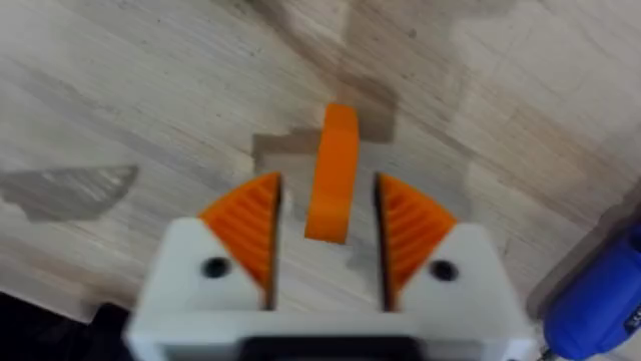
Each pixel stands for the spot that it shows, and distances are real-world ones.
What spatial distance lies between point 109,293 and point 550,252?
1.182ft

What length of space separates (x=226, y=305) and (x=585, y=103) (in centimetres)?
24.2

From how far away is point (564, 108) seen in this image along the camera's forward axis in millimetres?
233

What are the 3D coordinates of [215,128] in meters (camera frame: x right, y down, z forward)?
(-0.073, -0.031, 0.245)

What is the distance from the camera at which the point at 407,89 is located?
23.0 cm

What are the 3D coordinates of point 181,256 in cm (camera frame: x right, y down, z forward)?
(-5.7, 3.2, 14.5)

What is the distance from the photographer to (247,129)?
0.245 metres

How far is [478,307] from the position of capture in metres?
0.126

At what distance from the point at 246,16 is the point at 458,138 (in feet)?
0.504

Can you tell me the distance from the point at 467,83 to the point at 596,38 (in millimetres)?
76

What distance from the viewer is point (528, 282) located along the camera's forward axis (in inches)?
11.54

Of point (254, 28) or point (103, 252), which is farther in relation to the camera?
point (103, 252)

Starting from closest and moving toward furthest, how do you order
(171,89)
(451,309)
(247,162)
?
(451,309), (171,89), (247,162)

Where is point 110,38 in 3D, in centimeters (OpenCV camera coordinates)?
(-13.0, -8.3, 22.2)

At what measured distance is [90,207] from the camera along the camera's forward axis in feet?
0.903

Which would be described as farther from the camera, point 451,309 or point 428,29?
point 428,29

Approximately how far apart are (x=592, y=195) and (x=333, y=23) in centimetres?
21.6

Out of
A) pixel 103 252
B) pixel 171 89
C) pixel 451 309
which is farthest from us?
pixel 103 252

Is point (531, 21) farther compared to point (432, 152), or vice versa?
point (432, 152)

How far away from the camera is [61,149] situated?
0.839ft

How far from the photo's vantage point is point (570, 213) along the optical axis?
0.869 feet

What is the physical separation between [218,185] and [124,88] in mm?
87

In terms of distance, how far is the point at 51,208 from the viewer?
0.908ft
